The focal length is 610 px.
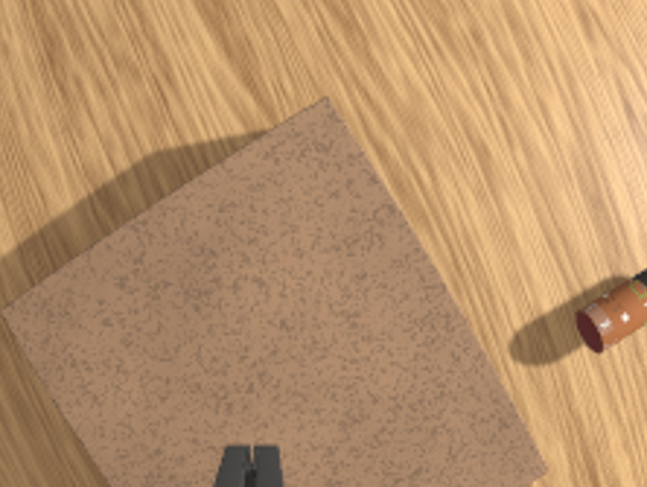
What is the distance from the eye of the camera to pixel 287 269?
9.97 inches

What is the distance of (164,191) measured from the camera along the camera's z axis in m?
0.30

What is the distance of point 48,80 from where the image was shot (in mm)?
295

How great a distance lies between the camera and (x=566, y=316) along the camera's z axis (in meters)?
0.31

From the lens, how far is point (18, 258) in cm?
29.1

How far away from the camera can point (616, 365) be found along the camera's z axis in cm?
31.2

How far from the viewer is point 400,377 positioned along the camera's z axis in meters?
0.26
